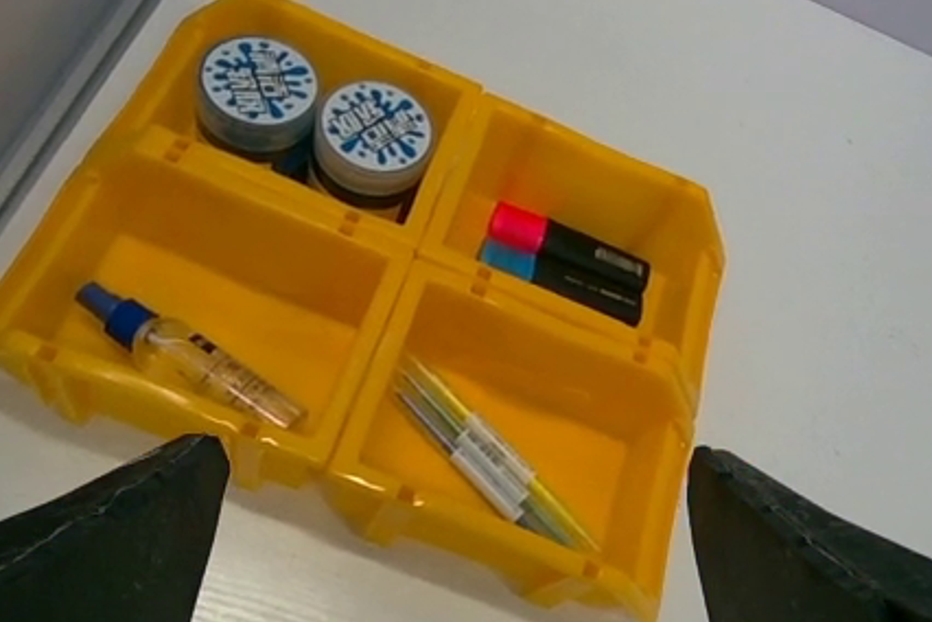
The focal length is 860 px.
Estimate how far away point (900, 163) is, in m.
0.67
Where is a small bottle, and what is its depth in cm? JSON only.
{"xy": [162, 344], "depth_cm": 41.5}
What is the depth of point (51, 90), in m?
0.52
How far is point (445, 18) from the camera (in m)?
0.60
